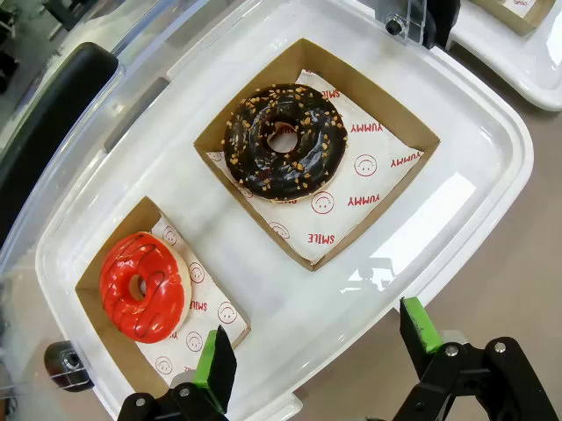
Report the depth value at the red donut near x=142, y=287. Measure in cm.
24.7 centimeters
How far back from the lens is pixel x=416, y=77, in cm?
23.2 centimeters
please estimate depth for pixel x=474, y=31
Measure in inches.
8.8 inches
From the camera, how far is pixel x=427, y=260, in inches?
8.4 inches
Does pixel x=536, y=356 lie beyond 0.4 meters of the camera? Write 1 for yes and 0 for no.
0
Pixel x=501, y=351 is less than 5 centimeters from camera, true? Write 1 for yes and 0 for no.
0
